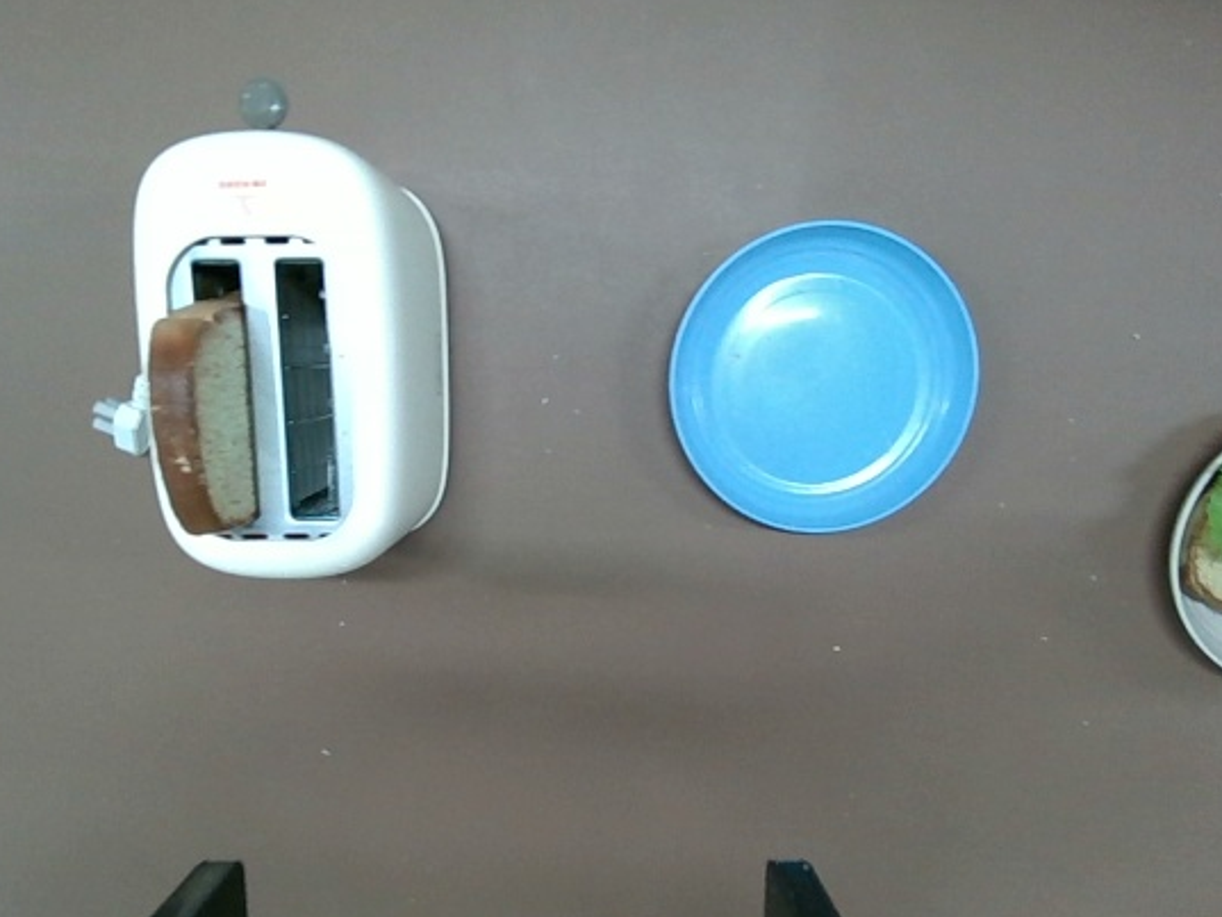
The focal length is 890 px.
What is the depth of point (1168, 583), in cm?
61.2
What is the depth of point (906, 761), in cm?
64.3
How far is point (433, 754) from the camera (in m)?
0.651
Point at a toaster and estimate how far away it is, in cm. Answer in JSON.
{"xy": [376, 333], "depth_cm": 43.3}
